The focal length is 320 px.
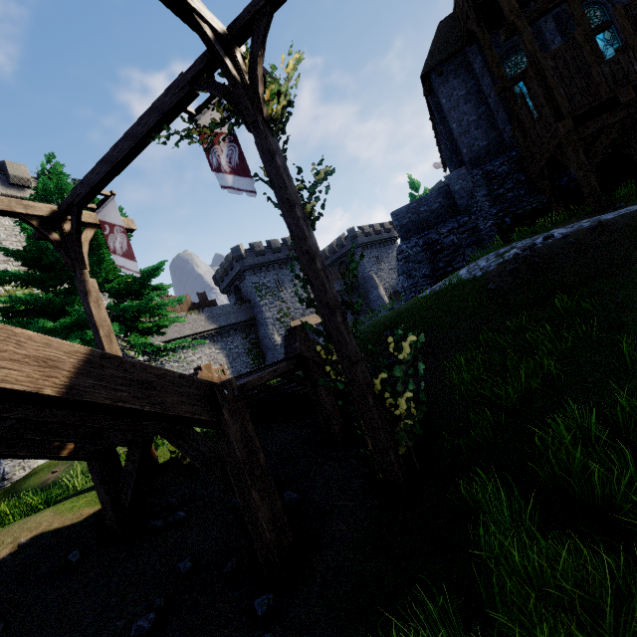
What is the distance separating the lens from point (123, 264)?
25.5 ft

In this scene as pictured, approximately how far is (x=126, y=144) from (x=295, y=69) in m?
3.73

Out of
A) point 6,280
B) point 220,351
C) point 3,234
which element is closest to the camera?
point 6,280

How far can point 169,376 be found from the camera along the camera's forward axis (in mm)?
3680

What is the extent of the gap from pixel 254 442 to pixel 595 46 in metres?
18.4

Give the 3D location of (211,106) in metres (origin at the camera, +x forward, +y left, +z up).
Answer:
(6.14, 2.06, 4.08)

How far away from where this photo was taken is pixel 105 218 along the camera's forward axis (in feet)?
25.9

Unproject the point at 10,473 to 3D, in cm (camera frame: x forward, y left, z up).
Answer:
(1878, 1816, -913)

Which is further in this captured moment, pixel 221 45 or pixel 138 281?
pixel 138 281

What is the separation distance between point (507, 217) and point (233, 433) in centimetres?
1676

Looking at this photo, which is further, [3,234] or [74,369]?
[3,234]

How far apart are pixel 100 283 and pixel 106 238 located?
429 centimetres

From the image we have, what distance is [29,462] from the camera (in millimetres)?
19516

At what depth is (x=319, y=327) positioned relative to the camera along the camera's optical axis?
44.2m

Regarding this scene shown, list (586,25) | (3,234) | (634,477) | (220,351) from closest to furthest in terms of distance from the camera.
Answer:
(634,477), (586,25), (3,234), (220,351)

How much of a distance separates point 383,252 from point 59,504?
174 feet

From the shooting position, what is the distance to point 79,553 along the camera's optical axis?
200 inches

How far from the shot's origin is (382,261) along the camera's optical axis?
53875mm

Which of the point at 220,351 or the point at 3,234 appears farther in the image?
the point at 220,351

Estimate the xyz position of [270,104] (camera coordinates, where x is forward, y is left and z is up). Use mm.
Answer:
(5262, 797, 3543)

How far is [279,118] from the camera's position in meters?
5.25

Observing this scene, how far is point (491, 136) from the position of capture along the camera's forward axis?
16.6 metres

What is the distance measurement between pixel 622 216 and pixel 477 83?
44.4ft
